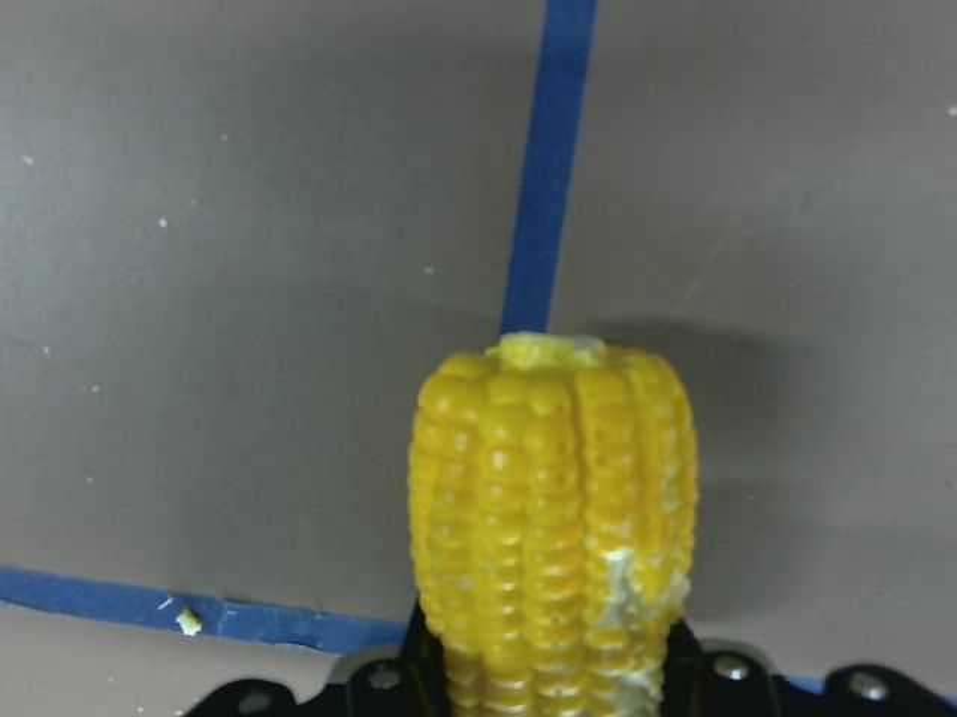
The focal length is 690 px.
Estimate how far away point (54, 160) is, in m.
0.143
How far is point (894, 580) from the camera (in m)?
0.158
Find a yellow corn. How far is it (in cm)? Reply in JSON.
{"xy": [554, 463], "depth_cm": 10.5}
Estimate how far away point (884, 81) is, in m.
0.139
